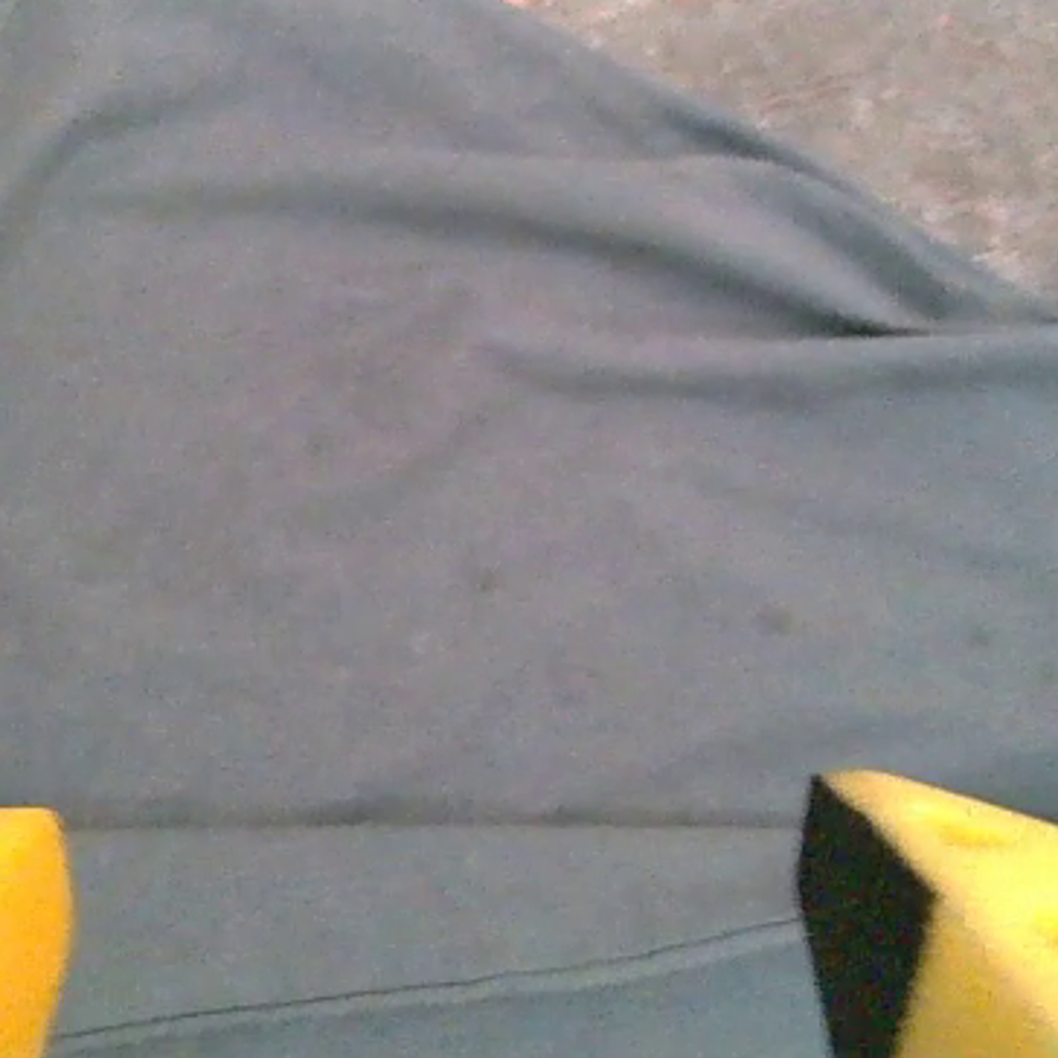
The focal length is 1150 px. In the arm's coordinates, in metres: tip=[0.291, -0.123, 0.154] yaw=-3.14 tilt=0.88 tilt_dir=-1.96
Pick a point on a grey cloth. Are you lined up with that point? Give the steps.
Grey cloth: pixel (292, 425)
Going straight down, the gripper lands at: (126, 824)
Error right in the image ~ 0.031 m
Error up in the image ~ 0.085 m
Image right, in the arm's axes = (cos(yaw), sin(yaw)) = (cos(-3.14), sin(-3.14)) = (-1.000, -0.002)
Image up, in the arm's axes = (-sin(yaw), cos(yaw)) = (0.002, -1.000)
Move = error right * image right + error up * image up = 0.031 * (-1.000, -0.002) + 0.085 * (0.002, -1.000) = (-0.031, -0.085) m
Goal = tip + move = (0.291, -0.123) + (-0.031, -0.085) = (0.260, -0.208) m
Length of the move = sqrt((-0.031)**2 + (-0.085)**2) = 0.090 m
Lined up (within 0.02 m)? 0.090 >= 0.02, so no
